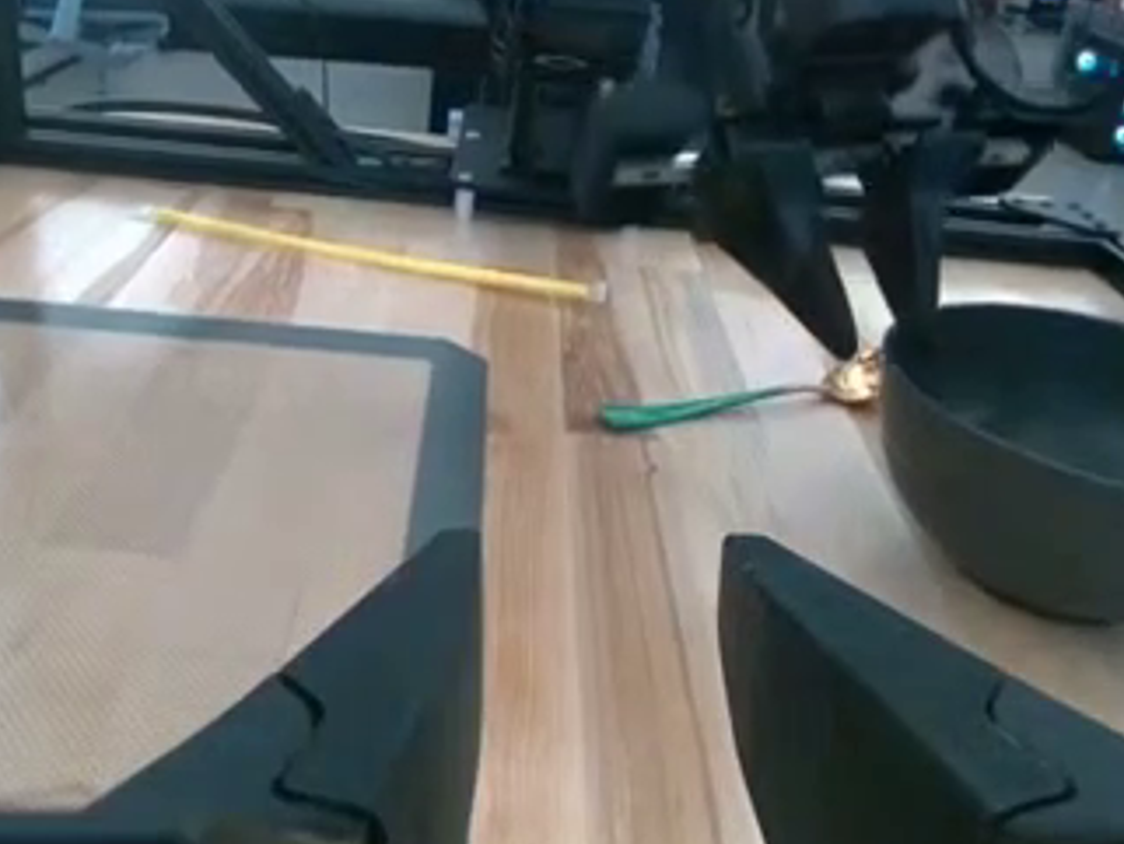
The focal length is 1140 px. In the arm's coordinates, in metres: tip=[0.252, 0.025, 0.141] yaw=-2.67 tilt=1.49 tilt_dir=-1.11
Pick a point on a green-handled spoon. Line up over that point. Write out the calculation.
Green-handled spoon: pixel (723, 404)
Spot straight below the gripper: below the image
Gap right in the image ≈ 0.103 m
Gap up in the image ≈ 0.367 m
Image right, in the arm's axes = (cos(yaw), sin(yaw)) = (cos(-2.67), sin(-2.67)) = (-0.891, -0.454)
Image up, in the arm's axes = (-sin(yaw), cos(yaw)) = (0.454, -0.891)
Move = gap right × image right + gap up × image up = 0.103 × (-0.891, -0.454) + 0.367 × (0.454, -0.891) = (0.075, -0.374) m
Target = tip + move = (0.252, 0.025) + (0.075, -0.374) = (0.327, -0.349) m
Length of the move = √(0.075² + (-0.374)²) = 0.381 m
Already lined up (within 0.02 m)? 0.381 ≥ 0.02, so no
